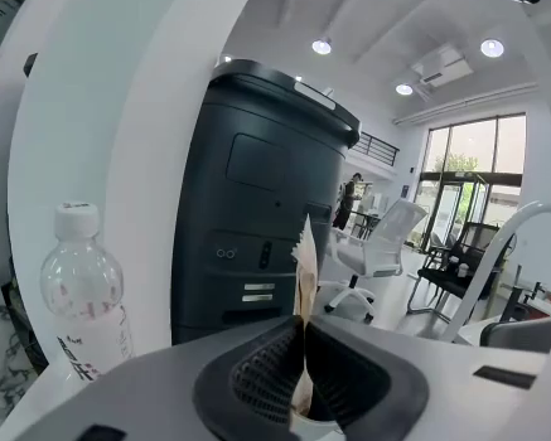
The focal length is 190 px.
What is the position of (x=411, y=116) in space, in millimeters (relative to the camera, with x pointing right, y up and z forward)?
(4166, 3352, 4633)

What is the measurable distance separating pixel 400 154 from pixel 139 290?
285.54 inches

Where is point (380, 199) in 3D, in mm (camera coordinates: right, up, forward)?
(3539, 731, 5846)

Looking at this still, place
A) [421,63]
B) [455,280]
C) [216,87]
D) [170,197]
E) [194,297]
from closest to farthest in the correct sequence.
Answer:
[170,197] < [216,87] < [194,297] < [455,280] < [421,63]

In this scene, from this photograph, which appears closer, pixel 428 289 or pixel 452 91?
pixel 428 289

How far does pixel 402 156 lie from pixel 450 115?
2.037 metres

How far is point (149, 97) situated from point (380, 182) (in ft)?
23.222

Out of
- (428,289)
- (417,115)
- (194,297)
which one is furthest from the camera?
(417,115)

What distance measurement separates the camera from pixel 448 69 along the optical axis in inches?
112.22

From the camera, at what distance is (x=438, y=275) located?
1.114m

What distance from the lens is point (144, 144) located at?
0.213 meters

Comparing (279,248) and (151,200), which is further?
(279,248)

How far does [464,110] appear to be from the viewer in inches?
129.01

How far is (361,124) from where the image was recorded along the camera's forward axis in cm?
51.9

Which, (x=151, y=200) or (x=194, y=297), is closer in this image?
(x=151, y=200)

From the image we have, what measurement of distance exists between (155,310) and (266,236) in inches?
12.63

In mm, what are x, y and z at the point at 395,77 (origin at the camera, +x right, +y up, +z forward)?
(3315, 4233, 4090)

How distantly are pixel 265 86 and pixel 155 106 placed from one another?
28.6cm

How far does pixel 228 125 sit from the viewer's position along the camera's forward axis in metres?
0.431

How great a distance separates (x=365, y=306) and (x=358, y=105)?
5812 mm

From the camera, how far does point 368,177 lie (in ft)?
19.385

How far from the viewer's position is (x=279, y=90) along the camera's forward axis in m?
0.405

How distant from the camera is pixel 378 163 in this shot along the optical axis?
557.2 cm
